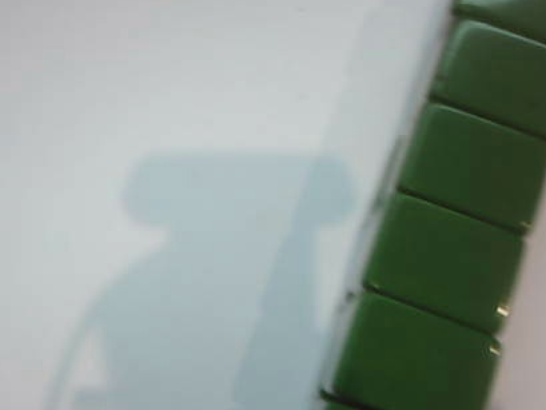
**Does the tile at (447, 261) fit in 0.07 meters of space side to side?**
Yes.

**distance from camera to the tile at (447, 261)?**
~19 centimeters.

